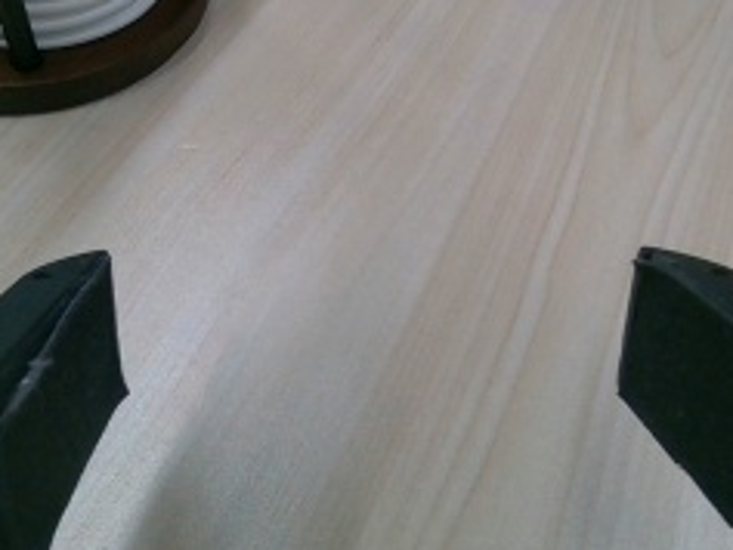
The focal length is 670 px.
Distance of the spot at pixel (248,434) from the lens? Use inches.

5.4

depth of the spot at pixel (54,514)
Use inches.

2.9

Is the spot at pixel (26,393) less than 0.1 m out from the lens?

Yes

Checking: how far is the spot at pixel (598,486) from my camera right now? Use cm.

14.7

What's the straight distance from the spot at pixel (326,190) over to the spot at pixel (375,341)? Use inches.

1.7

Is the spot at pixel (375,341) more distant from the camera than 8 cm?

Yes

